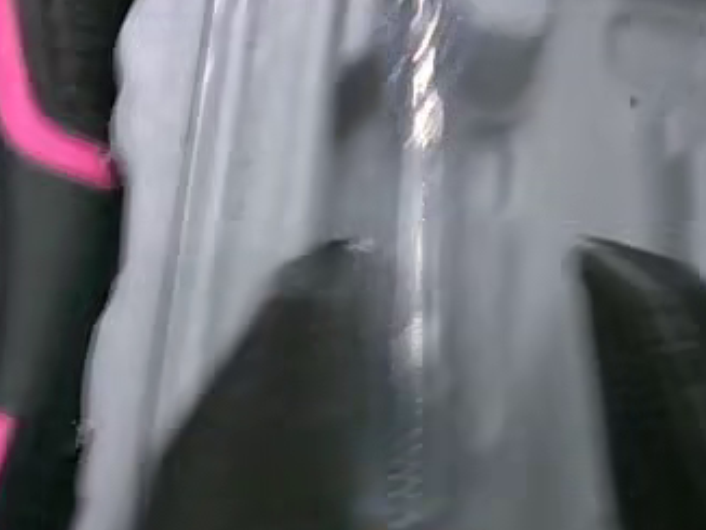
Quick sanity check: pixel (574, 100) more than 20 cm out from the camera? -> No
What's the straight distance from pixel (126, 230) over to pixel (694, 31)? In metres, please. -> 0.090
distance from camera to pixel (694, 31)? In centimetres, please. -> 12.9
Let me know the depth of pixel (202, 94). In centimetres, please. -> 10.4
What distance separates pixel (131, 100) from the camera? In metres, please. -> 0.105
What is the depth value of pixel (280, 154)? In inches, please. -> 4.1
